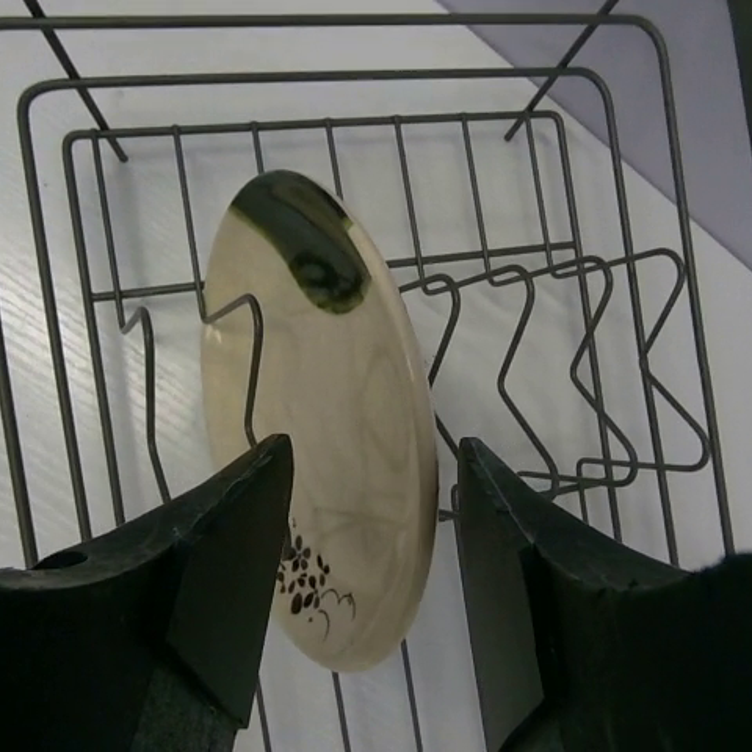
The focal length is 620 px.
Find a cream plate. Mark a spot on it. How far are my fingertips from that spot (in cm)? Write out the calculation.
Where the fingertips would meet: at (372, 450), depth ≈ 14.9 cm
Cream plate: at (359, 411), depth ≈ 16.1 cm
Ahead = object depth - fingertip depth = 16.1 - 14.9 = 1.2 cm
Right of the fingertips ≈ -0.4 cm
Down from the fingertips ≈ -0.9 cm
Straight-line distance = sqrt(ahead^2 + right^2 + down^2) = sqrt(1.2^2 + (-0.4)^2 + (-0.9)^2) = 1.6 cm
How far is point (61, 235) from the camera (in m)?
0.24
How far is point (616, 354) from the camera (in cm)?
30.2
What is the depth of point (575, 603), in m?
0.05
